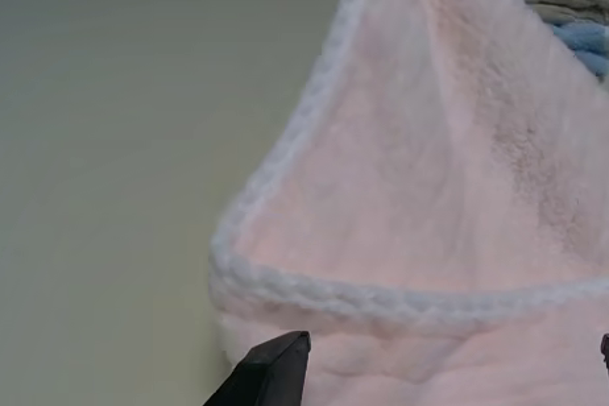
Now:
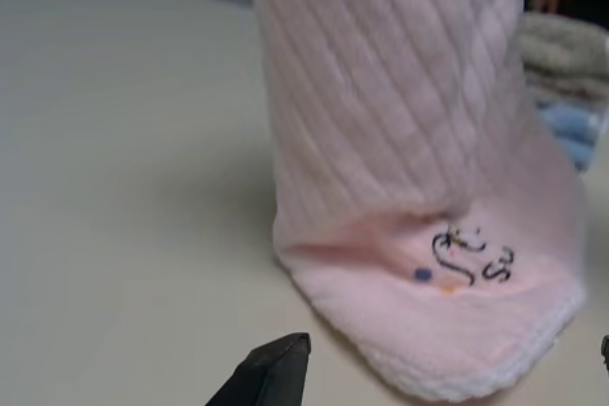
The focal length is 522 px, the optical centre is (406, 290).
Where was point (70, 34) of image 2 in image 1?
[101, 11]
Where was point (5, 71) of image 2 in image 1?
[61, 49]
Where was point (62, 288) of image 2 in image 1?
[185, 207]
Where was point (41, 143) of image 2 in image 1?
[118, 104]
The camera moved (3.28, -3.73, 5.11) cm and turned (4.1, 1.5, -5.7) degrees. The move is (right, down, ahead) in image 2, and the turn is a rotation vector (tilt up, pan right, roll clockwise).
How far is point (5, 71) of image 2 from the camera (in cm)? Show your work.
Same point in image 1: (61, 49)
Lens distortion: small
Without the rotation = (61, 49) rotated by (-4.1, -1.5, 5.7) degrees = (76, 57)
Parallax in x = 76 - 5 = 71 px
Pixels from centre = 76 - 406 = -330 px
Depth = (focal length * move right - pixels from centre * move ahead) / parallax = (522 * 3.28 - (-330) * 5.11) / 71 = (1712.16 - (-1686.3)) / 71 = 3398.46 / 71 = 47.9 cm
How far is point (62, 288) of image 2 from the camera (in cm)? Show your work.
Same point in image 1: (185, 207)
Lens distortion: small
Without the rotation = (185, 207) rotated by (-4.1, -1.5, 5.7) degrees = (179, 222)
Parallax in x = 179 - 62 = 117 px
Pixels from centre = 179 - 406 = -227 px
Depth = (focal length * move right - pixels from centre * move ahead) / parallax = (522 * 3.28 - (-227) * 5.11) / 117 = (1712.16 - (-1159.97)) / 117 = 2872.13 / 117 = 24.5 cm
